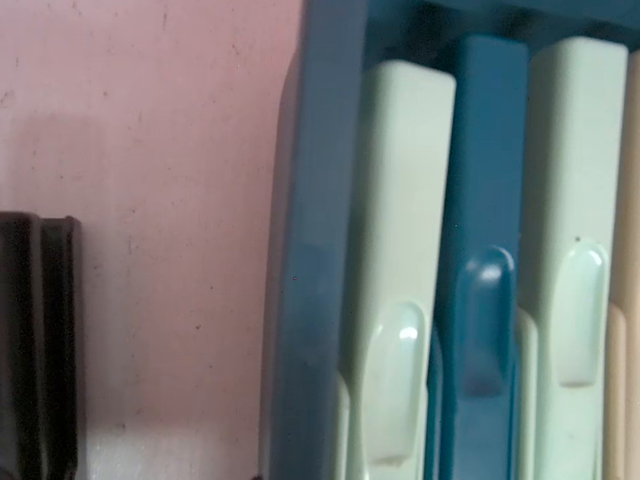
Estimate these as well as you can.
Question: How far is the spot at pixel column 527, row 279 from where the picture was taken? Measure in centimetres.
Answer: Maybe 12.4 centimetres.

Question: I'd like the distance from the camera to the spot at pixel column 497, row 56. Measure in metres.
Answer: Roughly 0.117 metres from the viewpoint.

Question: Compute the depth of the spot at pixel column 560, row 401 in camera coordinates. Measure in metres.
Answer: That's 0.123 metres.

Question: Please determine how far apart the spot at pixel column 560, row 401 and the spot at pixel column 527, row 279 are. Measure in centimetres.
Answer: Best guess: 3.2 centimetres.

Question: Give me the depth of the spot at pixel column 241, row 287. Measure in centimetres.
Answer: Somewhere near 12.9 centimetres.

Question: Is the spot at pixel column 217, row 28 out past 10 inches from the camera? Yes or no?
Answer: no

